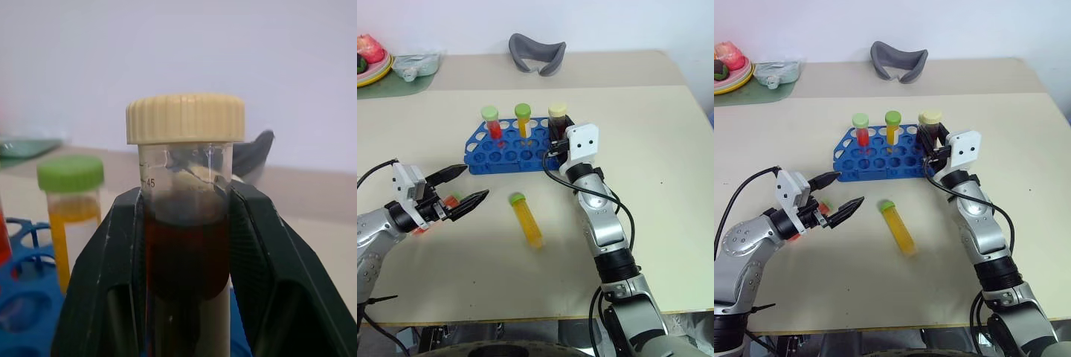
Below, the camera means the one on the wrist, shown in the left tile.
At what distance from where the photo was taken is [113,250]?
63 mm

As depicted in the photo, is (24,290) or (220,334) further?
(24,290)

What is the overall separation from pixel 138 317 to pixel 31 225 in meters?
0.186

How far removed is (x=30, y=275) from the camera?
0.577 feet

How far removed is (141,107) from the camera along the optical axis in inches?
2.99

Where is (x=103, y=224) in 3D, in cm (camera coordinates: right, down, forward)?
(-1.8, 1.1, 7.1)

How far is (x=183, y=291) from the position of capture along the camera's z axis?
0.082 metres

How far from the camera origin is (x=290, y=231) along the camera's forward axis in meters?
0.068

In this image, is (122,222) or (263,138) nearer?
(122,222)

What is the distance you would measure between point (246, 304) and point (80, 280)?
0.040 metres

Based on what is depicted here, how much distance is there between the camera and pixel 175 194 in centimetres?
7.8

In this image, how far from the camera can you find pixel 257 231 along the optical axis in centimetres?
6.8

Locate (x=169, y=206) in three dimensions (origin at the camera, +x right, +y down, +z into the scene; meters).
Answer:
(-0.002, 0.007, 0.080)

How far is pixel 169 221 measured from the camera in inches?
3.16

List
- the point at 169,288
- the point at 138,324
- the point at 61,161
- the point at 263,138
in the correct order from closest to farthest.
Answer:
1. the point at 138,324
2. the point at 169,288
3. the point at 61,161
4. the point at 263,138

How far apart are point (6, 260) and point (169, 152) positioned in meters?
0.159

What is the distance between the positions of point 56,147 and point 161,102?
0.617m

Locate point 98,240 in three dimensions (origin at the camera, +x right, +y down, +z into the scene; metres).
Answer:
(-0.018, 0.014, 0.066)

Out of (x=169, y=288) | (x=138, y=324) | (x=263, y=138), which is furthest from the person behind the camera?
(x=263, y=138)

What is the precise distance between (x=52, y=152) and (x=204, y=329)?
0.589 meters

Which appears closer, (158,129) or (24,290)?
(158,129)

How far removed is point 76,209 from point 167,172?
83mm

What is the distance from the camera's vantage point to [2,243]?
0.175 m
